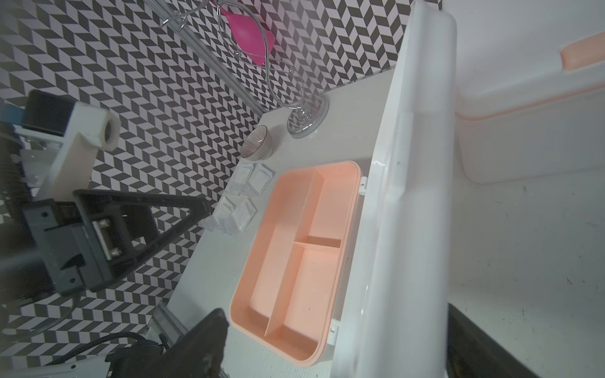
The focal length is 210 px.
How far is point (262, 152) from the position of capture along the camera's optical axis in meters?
0.612

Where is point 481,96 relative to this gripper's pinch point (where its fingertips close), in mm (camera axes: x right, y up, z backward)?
(137, 129, -81)

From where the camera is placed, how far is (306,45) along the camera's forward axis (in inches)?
22.27

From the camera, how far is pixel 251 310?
0.315 metres

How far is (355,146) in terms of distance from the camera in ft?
1.521

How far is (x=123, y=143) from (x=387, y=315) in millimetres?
753

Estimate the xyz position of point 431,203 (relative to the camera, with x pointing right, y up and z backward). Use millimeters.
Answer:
(41, -2, -75)

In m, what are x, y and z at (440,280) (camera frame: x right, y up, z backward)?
(0.040, -0.025, -0.068)

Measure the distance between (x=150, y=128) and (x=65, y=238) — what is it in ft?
1.951

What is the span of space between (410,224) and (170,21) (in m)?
0.873

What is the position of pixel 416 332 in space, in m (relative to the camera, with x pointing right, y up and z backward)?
(0.031, -0.039, -0.065)

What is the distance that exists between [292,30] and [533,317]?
0.672m

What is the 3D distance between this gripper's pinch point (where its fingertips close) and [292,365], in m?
0.301

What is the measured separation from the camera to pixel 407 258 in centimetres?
7.2

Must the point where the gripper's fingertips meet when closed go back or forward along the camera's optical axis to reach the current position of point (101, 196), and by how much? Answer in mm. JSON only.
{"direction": "forward", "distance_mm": 65}

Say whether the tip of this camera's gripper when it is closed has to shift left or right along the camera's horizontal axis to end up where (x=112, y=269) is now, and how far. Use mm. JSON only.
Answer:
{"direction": "left", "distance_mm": 147}

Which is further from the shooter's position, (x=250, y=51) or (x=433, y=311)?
(x=250, y=51)

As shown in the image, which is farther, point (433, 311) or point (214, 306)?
point (214, 306)

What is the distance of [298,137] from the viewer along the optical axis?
0.604 metres

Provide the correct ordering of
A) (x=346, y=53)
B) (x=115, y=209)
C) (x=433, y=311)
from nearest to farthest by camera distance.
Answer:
(x=433, y=311) < (x=115, y=209) < (x=346, y=53)

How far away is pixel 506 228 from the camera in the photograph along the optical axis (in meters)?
0.256

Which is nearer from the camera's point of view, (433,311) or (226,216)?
(433,311)

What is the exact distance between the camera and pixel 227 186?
0.711 m

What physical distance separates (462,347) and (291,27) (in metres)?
0.659

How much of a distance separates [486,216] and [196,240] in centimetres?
76.4

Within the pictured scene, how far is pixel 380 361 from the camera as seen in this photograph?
6.5cm

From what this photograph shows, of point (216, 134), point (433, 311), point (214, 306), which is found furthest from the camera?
point (216, 134)
